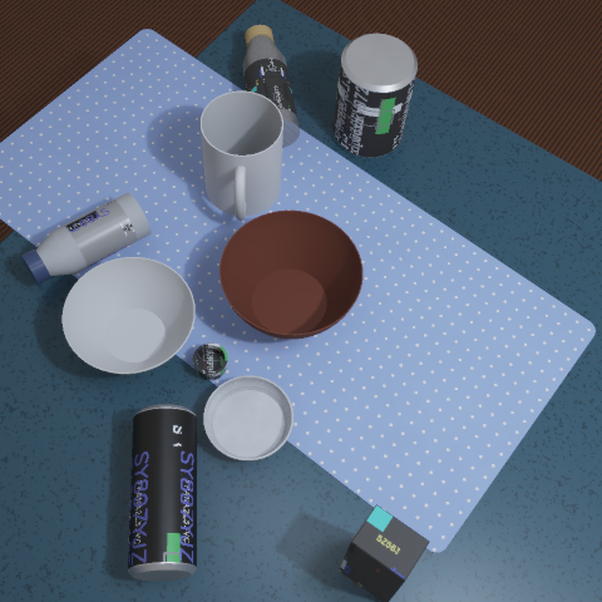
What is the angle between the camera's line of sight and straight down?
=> 28 degrees
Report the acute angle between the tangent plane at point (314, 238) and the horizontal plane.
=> 66 degrees
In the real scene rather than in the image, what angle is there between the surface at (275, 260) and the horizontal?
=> 59 degrees
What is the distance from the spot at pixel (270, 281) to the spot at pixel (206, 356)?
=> 9.9 centimeters
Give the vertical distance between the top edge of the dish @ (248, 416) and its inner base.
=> 1.6 centimeters
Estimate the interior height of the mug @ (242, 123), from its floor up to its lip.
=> 9.6 centimeters
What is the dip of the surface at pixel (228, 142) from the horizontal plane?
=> 90 degrees
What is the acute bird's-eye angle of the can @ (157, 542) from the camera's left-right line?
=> 87 degrees
